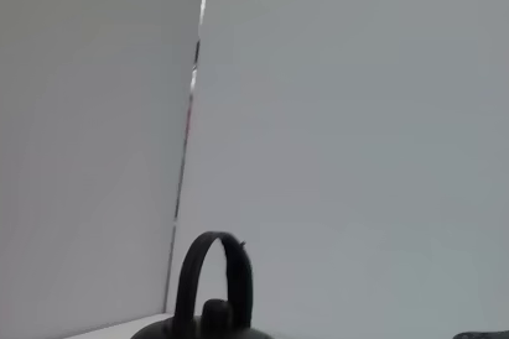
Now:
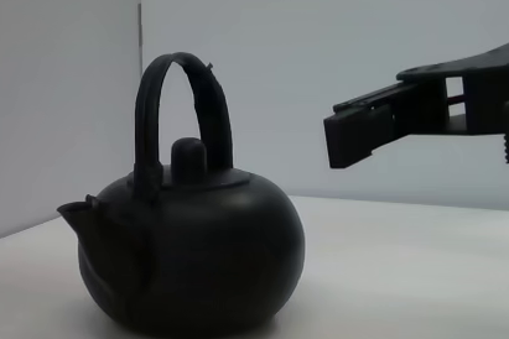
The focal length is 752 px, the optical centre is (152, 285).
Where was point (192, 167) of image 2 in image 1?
[218, 325]
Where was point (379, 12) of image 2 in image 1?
[391, 200]
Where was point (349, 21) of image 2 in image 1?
[365, 203]
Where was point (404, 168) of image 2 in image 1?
[399, 335]
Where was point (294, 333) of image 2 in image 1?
out of view
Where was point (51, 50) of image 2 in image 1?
[106, 191]
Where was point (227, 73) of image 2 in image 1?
[253, 227]
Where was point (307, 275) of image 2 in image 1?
out of view
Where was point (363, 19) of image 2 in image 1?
[377, 203]
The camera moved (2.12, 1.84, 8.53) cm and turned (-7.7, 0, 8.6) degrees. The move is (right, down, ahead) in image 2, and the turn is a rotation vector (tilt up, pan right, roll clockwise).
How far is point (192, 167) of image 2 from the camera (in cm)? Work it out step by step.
In image 1: (218, 325)
Lens distortion: small
With the camera's turn undone = (218, 325) rotated by (7.7, 0, -8.6) degrees = (216, 214)
Disparity in y = 214 - 167 = 47 px
Pixels from centre = 214 - 285 = -71 px
Depth = (focal length * move down - pixels from centre * move ahead) / disparity = (752 * 1.84 - (-71) * 8.53) / 47 = (1383.68 - (-605.63)) / 47 = 1989.31 / 47 = 42.3 cm
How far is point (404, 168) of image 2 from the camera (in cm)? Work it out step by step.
In image 1: (399, 335)
Lens distortion: small
With the camera's turn undone = (399, 335) rotated by (7.7, 0, -8.6) degrees = (397, 196)
Disparity in y = 196 - 168 = 28 px
Pixels from centre = 196 - 285 = -89 px
Depth = (focal length * move down - pixels from centre * move ahead) / disparity = (752 * 1.84 - (-89) * 8.53) / 28 = (1383.68 - (-759.17)) / 28 = 2142.85 / 28 = 76.5 cm
